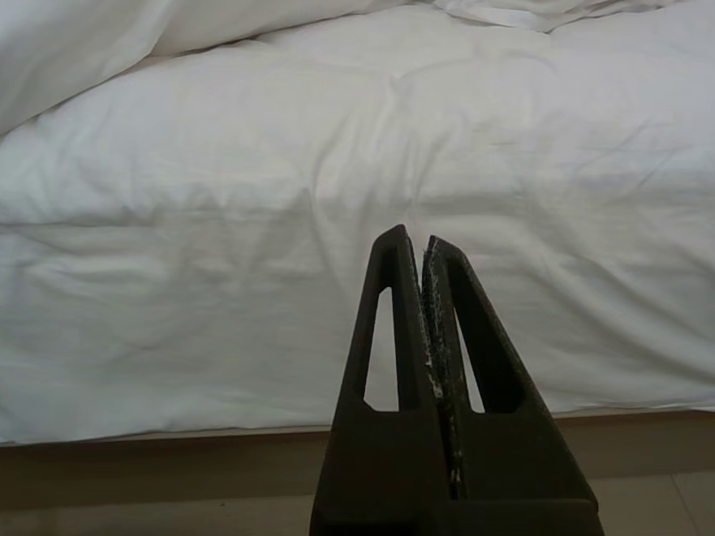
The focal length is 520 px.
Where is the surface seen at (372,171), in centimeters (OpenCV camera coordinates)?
(1.0, -6.4, 35.3)

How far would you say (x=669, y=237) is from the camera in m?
0.355

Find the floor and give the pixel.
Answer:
(105, 502)

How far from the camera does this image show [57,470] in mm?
740

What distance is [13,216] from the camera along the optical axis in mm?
367

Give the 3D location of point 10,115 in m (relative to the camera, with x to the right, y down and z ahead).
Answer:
(-0.233, -0.103, 0.366)

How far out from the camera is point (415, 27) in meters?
0.493

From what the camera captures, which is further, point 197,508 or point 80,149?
point 197,508

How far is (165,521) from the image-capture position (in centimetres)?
72.1

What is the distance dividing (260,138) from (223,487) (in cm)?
55.5

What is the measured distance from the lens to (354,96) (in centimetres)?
39.2

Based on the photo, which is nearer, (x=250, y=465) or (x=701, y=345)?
(x=701, y=345)

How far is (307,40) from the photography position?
47.0 centimetres

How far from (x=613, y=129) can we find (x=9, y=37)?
390 mm

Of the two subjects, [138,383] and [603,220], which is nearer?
[603,220]

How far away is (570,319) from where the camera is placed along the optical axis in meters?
0.393

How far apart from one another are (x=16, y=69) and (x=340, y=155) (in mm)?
211

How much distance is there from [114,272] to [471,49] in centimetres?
34.4
